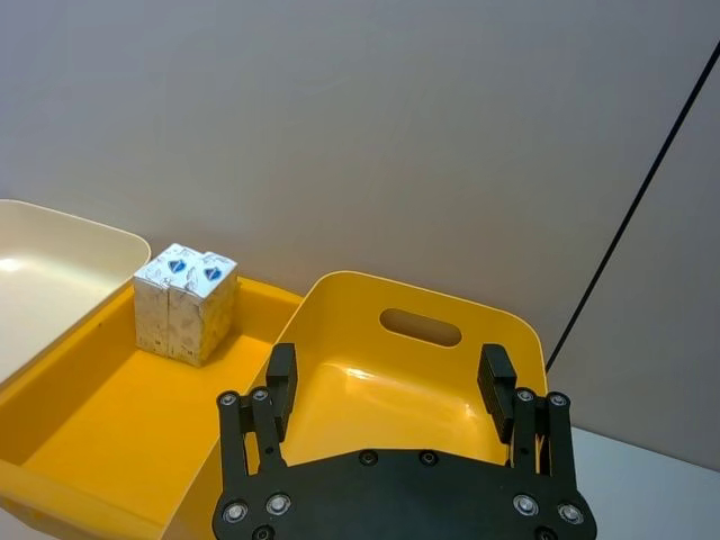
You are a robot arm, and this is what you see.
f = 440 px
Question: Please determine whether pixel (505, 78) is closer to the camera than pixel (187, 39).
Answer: yes

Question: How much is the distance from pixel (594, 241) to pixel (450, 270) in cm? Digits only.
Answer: 11.8

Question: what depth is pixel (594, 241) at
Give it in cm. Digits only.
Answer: 34.4

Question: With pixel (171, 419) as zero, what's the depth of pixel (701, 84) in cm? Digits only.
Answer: -12.7

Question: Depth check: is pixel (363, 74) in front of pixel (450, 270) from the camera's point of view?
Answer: yes

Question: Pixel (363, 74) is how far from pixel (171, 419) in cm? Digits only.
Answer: 33.7

